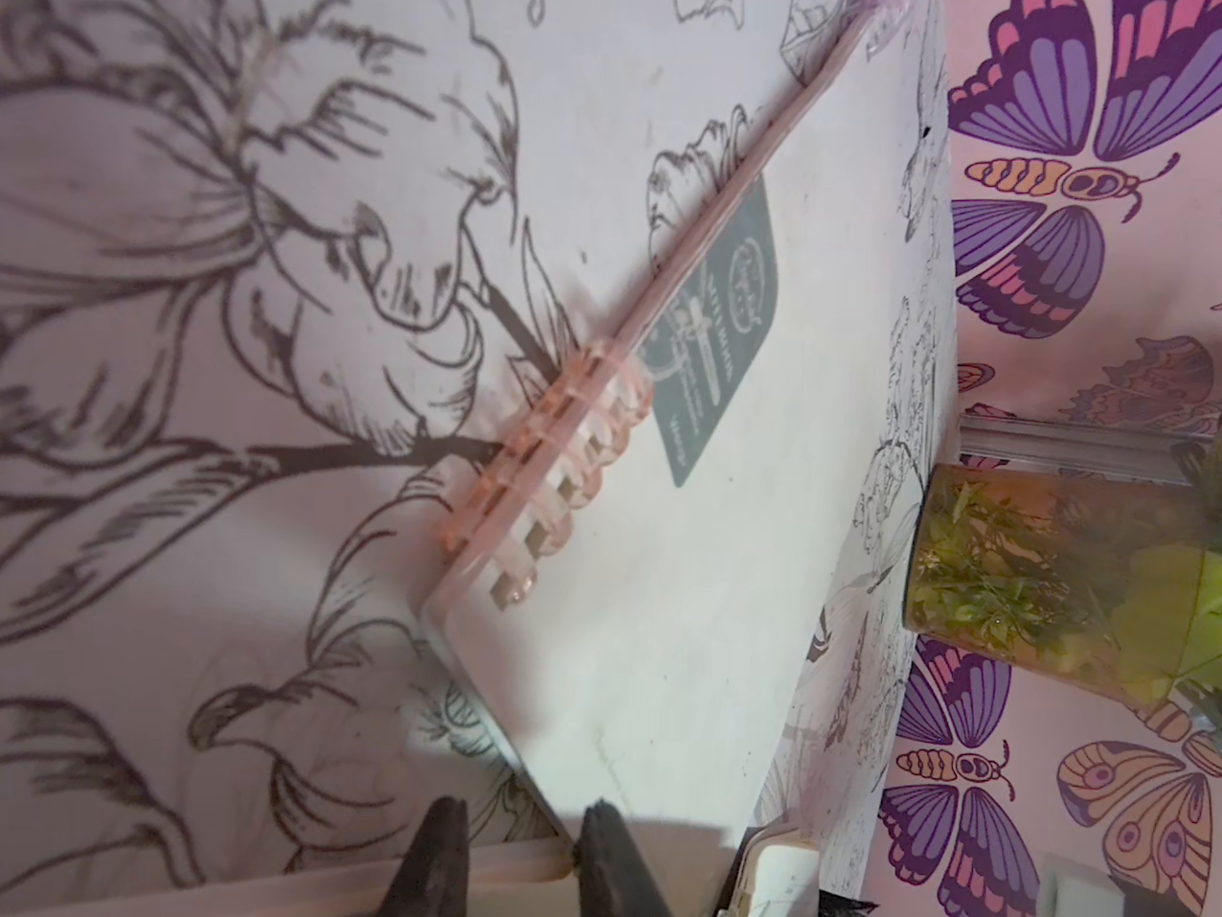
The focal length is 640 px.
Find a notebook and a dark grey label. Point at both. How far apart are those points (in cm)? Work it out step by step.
Notebook: pixel (651, 527), depth: about 12.9 cm
Dark grey label: pixel (703, 344), depth: about 13.5 cm
Offset across the image: about 3.7 cm
Depth offset = 13.5 - 12.9 = 0.6 cm
Total distance = sqrt(offset across the image^2 + depth offset^2) = sqrt(3.7^2 + 0.6^2) = 3.7 cm
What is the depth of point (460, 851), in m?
0.086
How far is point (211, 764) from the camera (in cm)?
7.2
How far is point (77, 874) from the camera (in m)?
0.062
